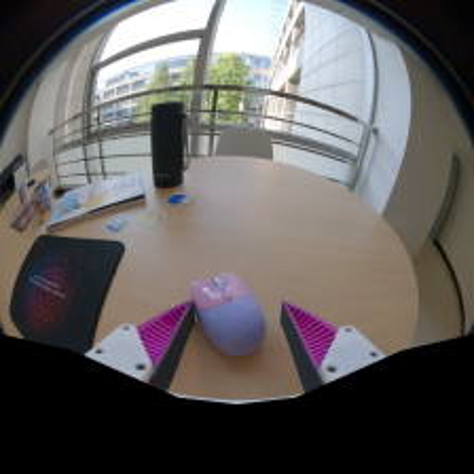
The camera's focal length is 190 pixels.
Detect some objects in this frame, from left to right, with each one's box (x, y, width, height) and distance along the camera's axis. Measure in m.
1. book: [47, 171, 99, 62], 0.336 m
2. blue sticker: [106, 214, 23, 19], 0.297 m
3. yellow sticker: [140, 209, 25, 17], 0.323 m
4. black cylindrical speaker: [150, 102, 38, 86], 0.335 m
5. blue sticker: [167, 193, 19, 12], 0.386 m
6. white chair: [216, 127, 57, 32], 1.005 m

